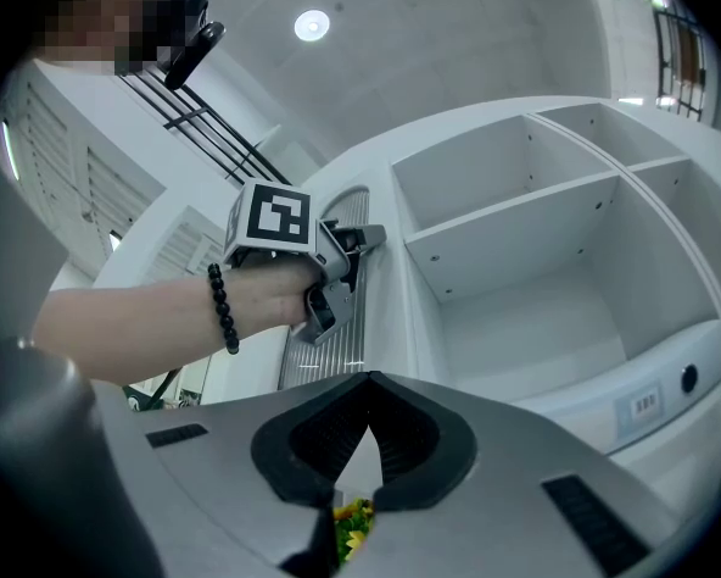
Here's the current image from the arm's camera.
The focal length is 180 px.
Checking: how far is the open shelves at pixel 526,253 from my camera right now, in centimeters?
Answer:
26.3 centimeters
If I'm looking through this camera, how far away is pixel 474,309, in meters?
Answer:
0.387 meters
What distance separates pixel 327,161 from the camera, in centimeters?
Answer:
300.0 centimeters
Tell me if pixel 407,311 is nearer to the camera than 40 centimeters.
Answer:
yes
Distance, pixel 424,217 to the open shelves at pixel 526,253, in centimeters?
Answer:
37.4 centimeters
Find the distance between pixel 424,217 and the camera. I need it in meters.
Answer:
0.580 meters
